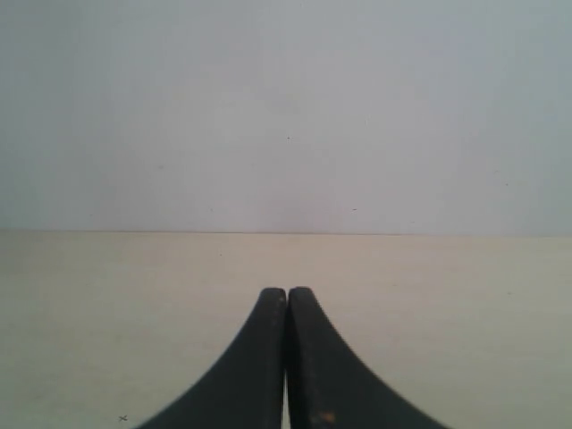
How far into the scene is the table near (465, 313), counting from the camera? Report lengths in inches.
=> Approximately 19.8 inches
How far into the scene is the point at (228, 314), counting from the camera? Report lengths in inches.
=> Approximately 21.9 inches
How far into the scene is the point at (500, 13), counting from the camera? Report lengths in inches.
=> Approximately 20.6 inches
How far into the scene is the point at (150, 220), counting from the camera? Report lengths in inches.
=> Approximately 31.8 inches
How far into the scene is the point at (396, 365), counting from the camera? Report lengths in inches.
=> Approximately 17.4 inches
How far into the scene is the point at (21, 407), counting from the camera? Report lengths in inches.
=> Approximately 17.9 inches
